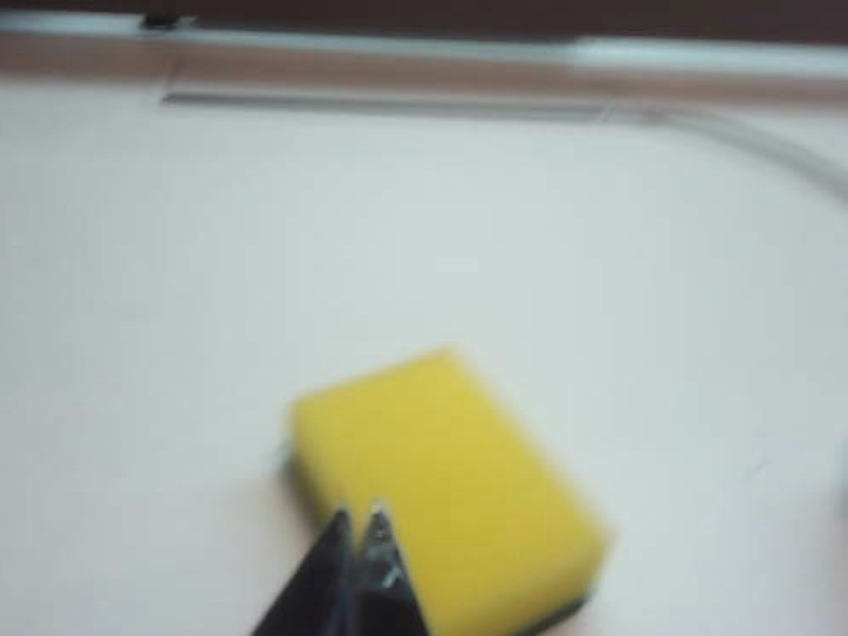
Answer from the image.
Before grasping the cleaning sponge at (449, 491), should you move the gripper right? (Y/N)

Y

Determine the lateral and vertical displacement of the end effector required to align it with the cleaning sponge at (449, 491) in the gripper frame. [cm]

Right by 1.2cm / down by 11.8cm.

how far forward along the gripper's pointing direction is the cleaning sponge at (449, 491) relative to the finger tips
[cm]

Roughly 11.8cm.

